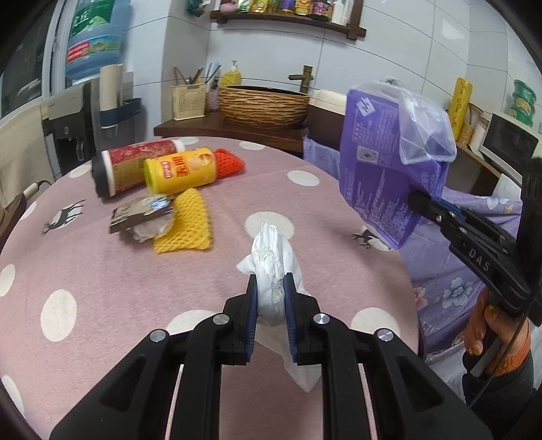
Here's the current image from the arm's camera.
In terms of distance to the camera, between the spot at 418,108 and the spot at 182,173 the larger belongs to the spot at 182,173.
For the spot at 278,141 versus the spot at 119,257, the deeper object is the spot at 278,141.
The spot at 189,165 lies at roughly 29 cm from the camera.
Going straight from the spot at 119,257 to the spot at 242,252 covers 16 cm.
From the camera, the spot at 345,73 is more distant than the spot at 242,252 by 53 cm.
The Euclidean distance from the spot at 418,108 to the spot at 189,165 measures 30 cm.
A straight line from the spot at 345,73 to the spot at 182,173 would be 99 cm long.
